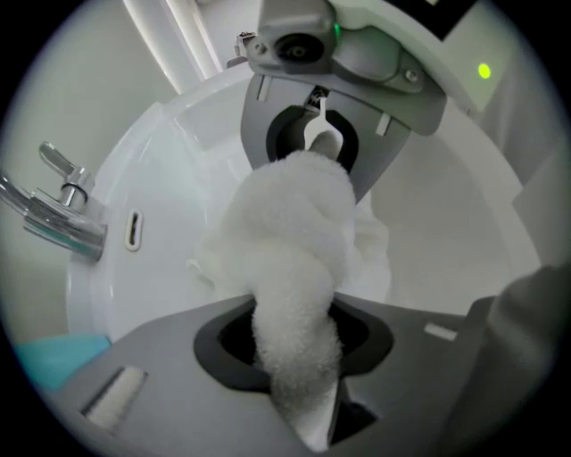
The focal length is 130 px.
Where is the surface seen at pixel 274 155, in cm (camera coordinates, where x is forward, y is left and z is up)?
(8.7, 0.9, 5.0)

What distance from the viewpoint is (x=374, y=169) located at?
68 millimetres

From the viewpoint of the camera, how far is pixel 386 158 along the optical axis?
0.201ft

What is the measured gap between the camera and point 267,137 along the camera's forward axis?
2.97 inches

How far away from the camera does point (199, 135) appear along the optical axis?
249 millimetres

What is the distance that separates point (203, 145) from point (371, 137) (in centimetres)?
35.3

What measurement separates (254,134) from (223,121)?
293 millimetres

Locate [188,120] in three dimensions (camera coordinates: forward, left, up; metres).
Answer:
(0.218, 0.227, 0.246)

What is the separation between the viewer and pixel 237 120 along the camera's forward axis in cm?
26.2

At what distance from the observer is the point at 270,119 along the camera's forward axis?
0.066 meters

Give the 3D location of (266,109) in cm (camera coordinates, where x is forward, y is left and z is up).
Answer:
(6.1, 1.2, 6.6)

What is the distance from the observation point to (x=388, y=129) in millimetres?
52

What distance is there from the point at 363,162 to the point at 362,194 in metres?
0.021

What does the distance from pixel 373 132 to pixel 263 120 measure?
6.2 cm

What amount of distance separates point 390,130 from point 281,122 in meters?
0.062

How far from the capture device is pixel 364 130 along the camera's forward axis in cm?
5.6

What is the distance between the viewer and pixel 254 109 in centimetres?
6.2
